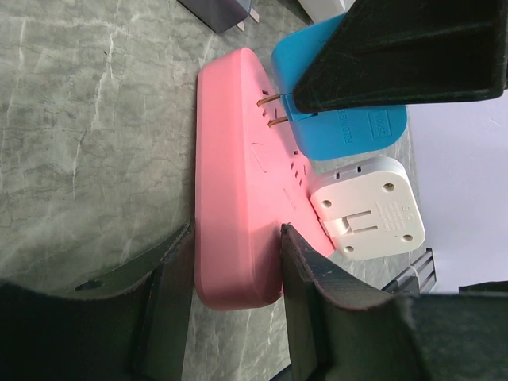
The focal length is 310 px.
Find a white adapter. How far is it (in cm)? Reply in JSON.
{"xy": [363, 202], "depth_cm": 19.1}
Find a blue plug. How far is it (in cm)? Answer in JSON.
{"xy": [327, 135], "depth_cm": 15.9}
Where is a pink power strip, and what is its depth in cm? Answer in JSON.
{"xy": [255, 176], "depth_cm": 14.4}
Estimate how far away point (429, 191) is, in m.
0.637
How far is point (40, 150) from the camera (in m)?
0.114
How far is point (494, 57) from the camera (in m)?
0.106
